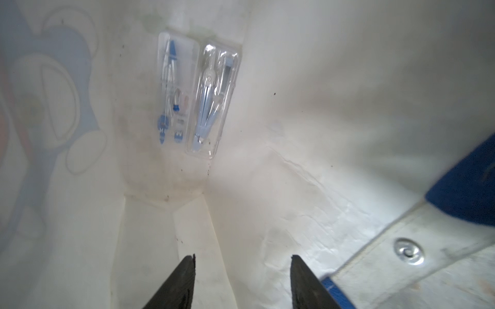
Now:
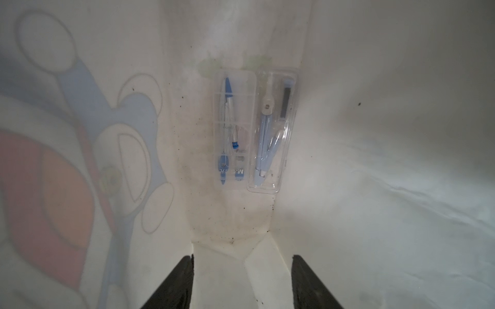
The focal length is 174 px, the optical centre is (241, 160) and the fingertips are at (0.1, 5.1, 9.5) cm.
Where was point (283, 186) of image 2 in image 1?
[217, 154]
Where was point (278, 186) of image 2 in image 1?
[214, 154]
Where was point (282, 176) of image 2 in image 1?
[218, 145]
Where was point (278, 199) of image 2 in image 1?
[213, 166]
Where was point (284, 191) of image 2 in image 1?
[218, 158]
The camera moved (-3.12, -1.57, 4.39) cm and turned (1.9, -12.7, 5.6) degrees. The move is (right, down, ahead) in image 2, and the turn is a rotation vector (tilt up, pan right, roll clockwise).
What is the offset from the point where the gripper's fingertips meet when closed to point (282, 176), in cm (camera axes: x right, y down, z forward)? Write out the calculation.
Same point in image 1: (218, 145)
Lens distortion: small
Without the rotation = (218, 145) rotated by (-1.9, 12.7, -5.6) degrees = (256, 151)
Shift in x = 256 − 282 = -26 px
Pixels from centre = 256 − 241 = 15 px
Depth = (focal length × move right − pixels from centre × move ahead) / shift = (174 × (-3.12) − 15 × 4.39) / (-26) = (-542.88 − 65.85) / (-26) = -608.73 / (-26) = 23.4 cm
Right of the camera ≈ 5.6 cm
Down from the camera ≈ 2.0 cm
From the fingertips = (right, down, depth) − fingertips = (5.6, 2.0, 23.4) − (0.1, 5.1, 9.5) = (5.5, -3.1, 13.9) cm
Would closing now pinch that exact spot? no
